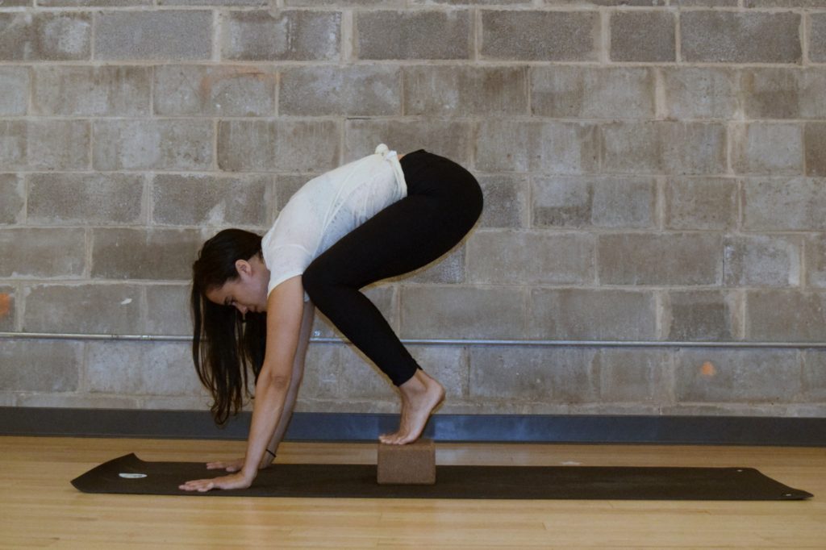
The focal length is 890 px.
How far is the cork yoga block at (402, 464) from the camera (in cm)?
271.1
